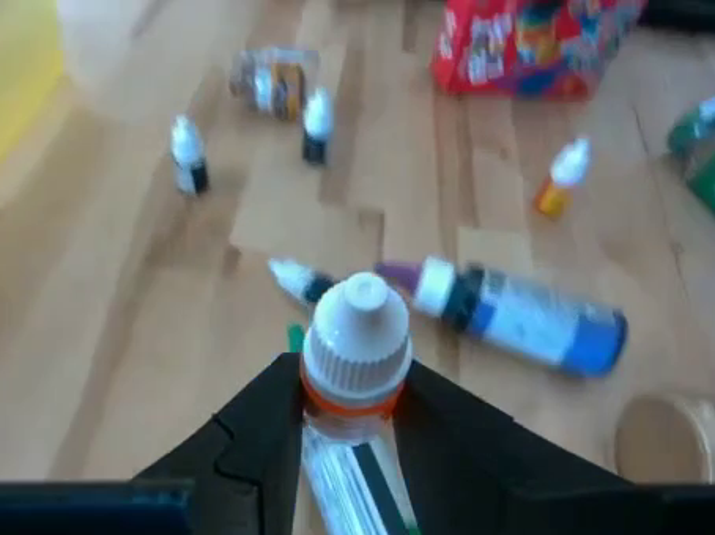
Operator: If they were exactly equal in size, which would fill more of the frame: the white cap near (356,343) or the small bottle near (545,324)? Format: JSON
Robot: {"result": "the white cap"}
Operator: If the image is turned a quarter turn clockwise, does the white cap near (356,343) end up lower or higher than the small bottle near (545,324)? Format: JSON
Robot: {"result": "higher"}
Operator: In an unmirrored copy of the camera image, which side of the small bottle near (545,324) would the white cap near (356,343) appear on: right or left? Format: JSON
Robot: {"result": "left"}
